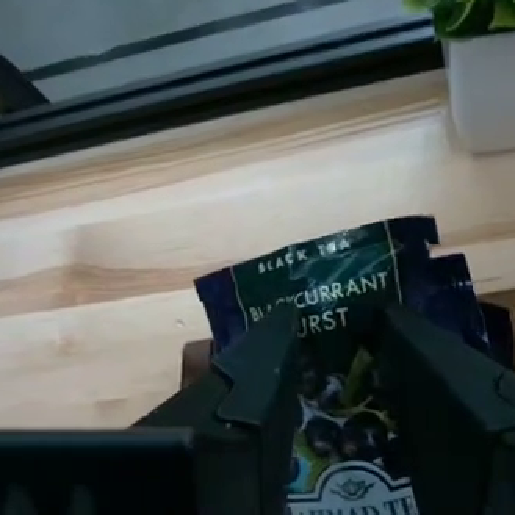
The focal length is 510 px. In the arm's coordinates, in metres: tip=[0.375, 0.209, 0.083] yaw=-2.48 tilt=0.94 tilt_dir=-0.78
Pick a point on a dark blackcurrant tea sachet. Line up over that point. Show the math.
Dark blackcurrant tea sachet: pixel (329, 295)
Going straight down, the gripper lands at: (348, 331)
Offset right in the image ≈ -0.002 m
Offset up in the image ≈ 0.004 m
Image right, in the arm's axes = (cos(yaw), sin(yaw)) = (cos(-2.48), sin(-2.48)) = (-0.789, -0.614)
Image up, in the arm's axes = (-sin(yaw), cos(yaw)) = (0.614, -0.789)
Move = offset right × image right + offset up × image up = -0.002 × (-0.789, -0.614) + 0.004 × (0.614, -0.789) = (0.004, -0.002) m
Target = tip + move = (0.375, 0.209) + (0.004, -0.002) = (0.379, 0.207) m
Length of the move = √(0.004² + (-0.002)²) = 0.004 m
Lined up to begin with (within 0.02 m)? 0.004 < 0.02, so yes
